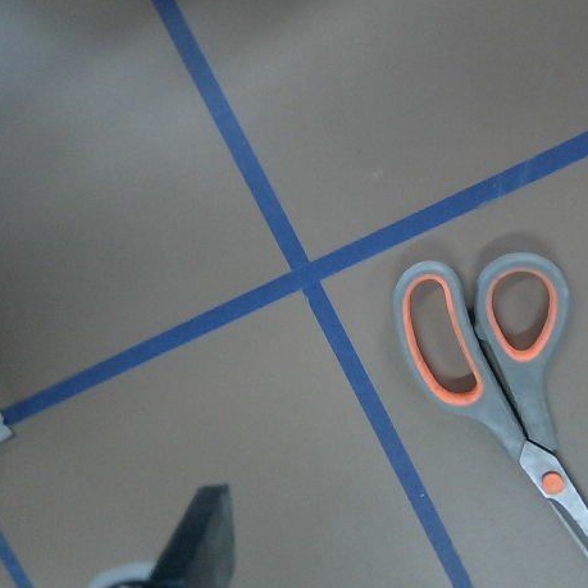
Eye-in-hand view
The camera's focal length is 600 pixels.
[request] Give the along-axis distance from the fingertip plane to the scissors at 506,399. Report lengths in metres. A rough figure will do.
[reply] 0.12 metres.
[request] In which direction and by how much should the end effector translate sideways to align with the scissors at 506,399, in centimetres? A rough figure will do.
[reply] Right 5 centimetres.
